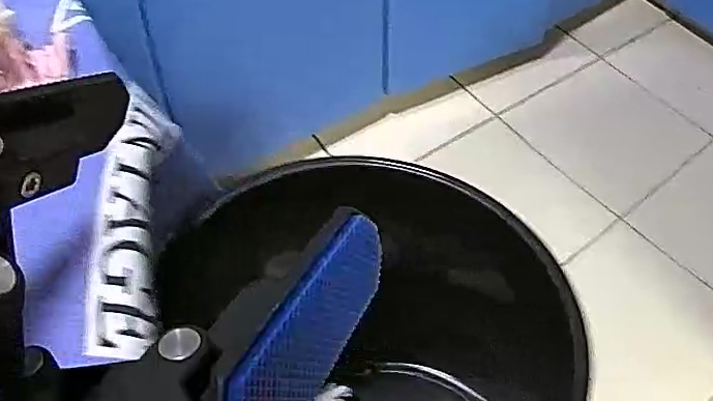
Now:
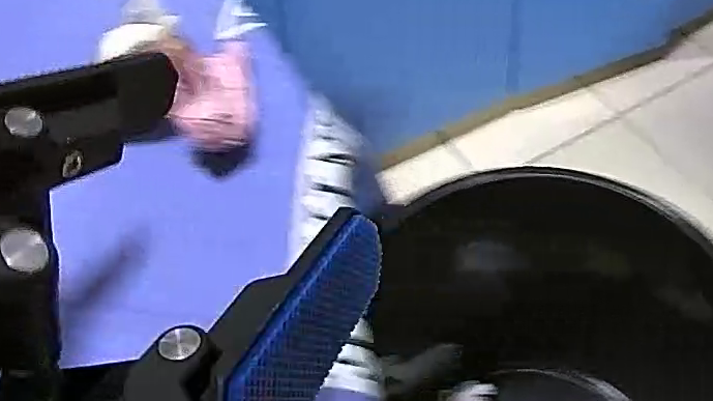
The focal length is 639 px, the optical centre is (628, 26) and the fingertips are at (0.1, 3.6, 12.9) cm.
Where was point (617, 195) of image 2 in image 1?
[457, 193]
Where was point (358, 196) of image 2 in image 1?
[159, 181]
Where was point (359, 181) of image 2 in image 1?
[160, 166]
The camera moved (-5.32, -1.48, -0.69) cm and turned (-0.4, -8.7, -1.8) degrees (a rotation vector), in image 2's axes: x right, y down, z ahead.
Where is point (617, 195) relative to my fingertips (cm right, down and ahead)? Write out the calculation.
Same point in image 1: (457, 193)
Lens distortion: too large to triangulate
Depth by eye ≈ 35.1 cm
Right of the camera ≈ -0.6 cm
Down from the camera ≈ 9.5 cm
Offset = (right, down, depth) - fingertips = (-0.6, 9.5, 35.1) - (0.1, 3.6, 12.9) = (-0.7, 5.9, 22.2) cm
If I closed now, would that point be between the fingertips? no
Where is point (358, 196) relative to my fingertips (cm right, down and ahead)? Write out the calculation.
Same point in image 1: (159, 181)
Lens distortion: too large to triangulate
Depth by eye ≈ 27.9 cm
Right of the camera ≈ -12.9 cm
Down from the camera ≈ 8.1 cm
Offset = (right, down, depth) - fingertips = (-12.9, 8.1, 27.9) - (0.1, 3.6, 12.9) = (-13.0, 4.5, 15.0) cm
If I closed now, would that point be between the fingertips? no
